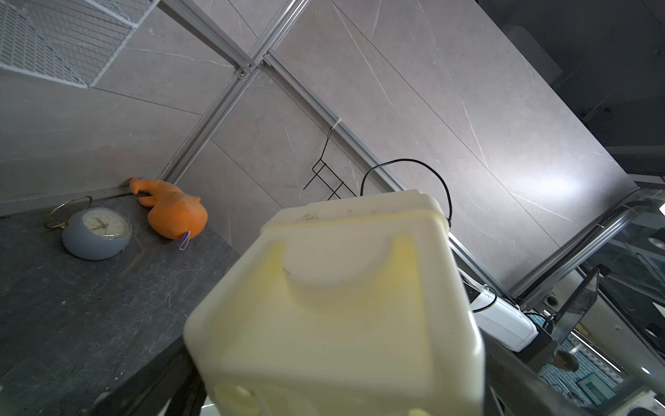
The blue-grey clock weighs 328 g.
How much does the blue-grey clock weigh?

The blue-grey clock weighs 328 g.

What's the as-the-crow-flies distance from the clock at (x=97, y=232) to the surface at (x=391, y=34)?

768mm.

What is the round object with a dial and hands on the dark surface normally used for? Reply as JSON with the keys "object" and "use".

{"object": "clock", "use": "telling the time"}

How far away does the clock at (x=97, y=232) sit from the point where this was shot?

399mm.

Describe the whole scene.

A tilted view shows a dark surface with a small blue-grey clock and an orange soft-looking object on it, next to grey tiled panels joined by metal rails. A large pale yellowish-white block fills the front of the view. A white wire mesh is at the upper left, and a dim room with more equipment shows at the right.

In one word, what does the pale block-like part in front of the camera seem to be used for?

Gripping

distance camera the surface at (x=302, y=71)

664mm.

